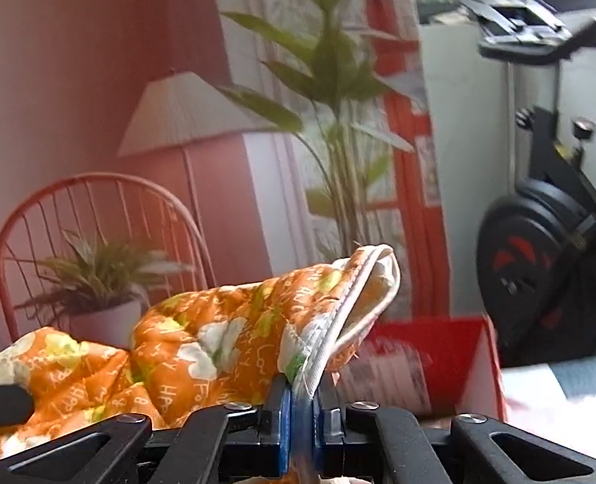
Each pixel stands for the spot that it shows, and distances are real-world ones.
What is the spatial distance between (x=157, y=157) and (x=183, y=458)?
82.9 cm

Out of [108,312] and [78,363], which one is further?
[108,312]

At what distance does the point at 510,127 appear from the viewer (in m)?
1.40

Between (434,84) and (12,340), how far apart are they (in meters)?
1.24

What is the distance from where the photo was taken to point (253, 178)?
0.91 m

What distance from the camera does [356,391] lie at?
523mm

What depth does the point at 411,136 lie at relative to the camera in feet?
3.20

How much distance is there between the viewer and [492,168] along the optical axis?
1423 mm

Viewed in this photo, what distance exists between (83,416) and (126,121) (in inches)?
27.91

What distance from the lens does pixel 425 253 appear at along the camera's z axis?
3.432 feet

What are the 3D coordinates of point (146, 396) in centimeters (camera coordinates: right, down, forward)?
(-6.4, 6.4, 19.3)

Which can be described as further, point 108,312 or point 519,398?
point 108,312

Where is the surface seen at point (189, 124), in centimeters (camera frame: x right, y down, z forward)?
(-19.4, -21.1, 85.1)

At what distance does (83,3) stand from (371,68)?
0.56 m

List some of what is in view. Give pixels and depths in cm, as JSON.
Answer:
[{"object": "exercise bike", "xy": [587, 235], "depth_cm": 92.0}, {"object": "red box", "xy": [429, 354], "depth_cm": 49.0}]

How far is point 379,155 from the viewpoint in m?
0.96

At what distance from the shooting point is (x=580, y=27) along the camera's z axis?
607mm

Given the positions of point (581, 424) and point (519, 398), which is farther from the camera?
point (519, 398)
